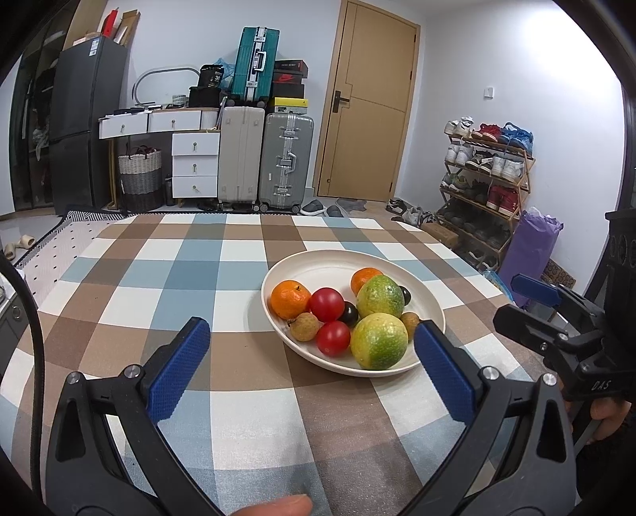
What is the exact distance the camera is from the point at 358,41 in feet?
6.41

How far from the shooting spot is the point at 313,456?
5.71 inches

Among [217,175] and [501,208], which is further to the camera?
[217,175]

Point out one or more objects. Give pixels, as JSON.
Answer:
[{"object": "black cable", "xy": [35, 336]}]

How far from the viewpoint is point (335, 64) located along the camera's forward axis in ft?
6.79

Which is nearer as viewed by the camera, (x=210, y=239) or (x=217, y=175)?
(x=210, y=239)

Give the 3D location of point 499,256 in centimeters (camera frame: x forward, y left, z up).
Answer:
(144.0, -140.9, -5.5)

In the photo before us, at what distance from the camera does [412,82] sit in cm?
232.9

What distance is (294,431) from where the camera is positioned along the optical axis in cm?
16.5

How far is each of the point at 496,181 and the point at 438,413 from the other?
80.05 inches

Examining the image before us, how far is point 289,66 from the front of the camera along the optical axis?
1676 mm

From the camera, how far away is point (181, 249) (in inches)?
14.39

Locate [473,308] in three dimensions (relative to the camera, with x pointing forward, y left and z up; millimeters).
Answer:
(353, -285, -104)

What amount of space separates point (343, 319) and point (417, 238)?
1.378ft

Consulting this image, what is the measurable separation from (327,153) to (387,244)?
2303 mm

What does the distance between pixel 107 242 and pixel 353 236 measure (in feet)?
1.67

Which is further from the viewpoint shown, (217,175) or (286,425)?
(217,175)

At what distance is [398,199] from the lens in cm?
294.7
